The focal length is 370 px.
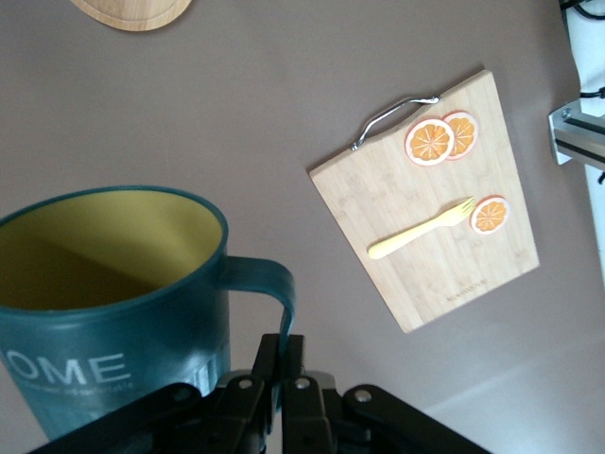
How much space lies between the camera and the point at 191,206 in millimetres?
149

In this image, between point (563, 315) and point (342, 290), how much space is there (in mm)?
439

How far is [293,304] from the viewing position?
0.130m

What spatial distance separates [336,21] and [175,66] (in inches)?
6.78

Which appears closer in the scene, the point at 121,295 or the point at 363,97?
the point at 121,295

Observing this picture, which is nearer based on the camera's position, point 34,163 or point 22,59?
point 22,59

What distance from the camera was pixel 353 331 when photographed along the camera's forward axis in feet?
1.998

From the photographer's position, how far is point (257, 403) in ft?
0.366

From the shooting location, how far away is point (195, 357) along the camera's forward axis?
0.401 ft

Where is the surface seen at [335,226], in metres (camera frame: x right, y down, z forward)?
(0.040, -0.006, 0.500)

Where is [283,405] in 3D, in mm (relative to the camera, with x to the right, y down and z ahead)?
(-7, 52, 109)

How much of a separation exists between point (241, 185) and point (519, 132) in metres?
0.361

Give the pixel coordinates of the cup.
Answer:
[104,303]

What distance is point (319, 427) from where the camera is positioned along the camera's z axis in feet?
0.301

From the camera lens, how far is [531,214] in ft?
1.768

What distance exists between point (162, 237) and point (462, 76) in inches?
15.94

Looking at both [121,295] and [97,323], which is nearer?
[97,323]

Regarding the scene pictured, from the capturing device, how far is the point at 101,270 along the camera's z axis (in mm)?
158
